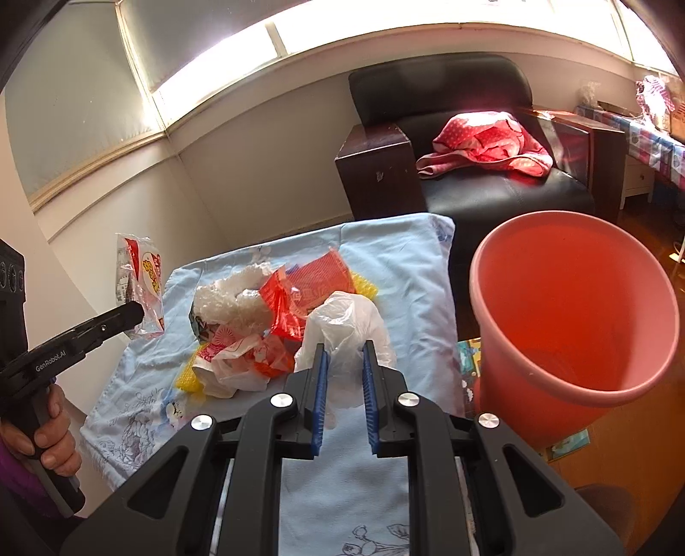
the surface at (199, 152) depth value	114.2 cm.
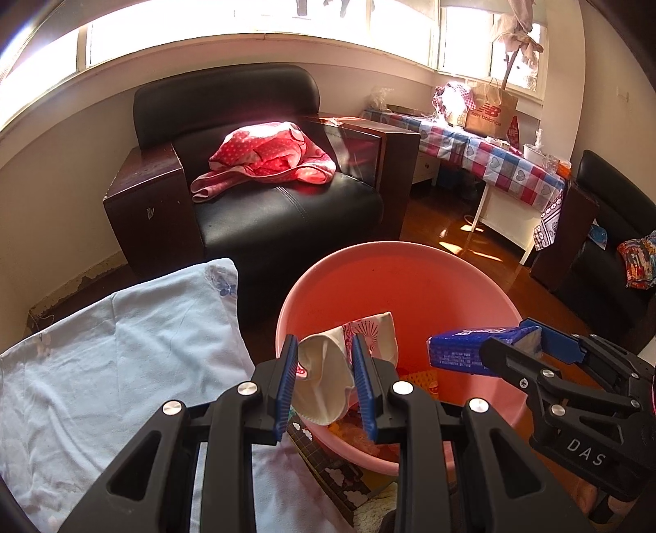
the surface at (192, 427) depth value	6.2 cm.
